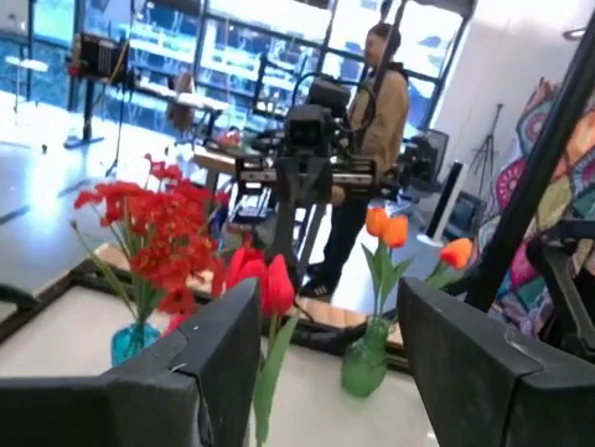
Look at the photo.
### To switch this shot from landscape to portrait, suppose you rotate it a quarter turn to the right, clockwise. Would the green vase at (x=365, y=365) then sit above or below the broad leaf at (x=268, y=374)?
below

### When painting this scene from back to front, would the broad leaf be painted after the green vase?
yes

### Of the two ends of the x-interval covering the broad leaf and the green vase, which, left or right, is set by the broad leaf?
left

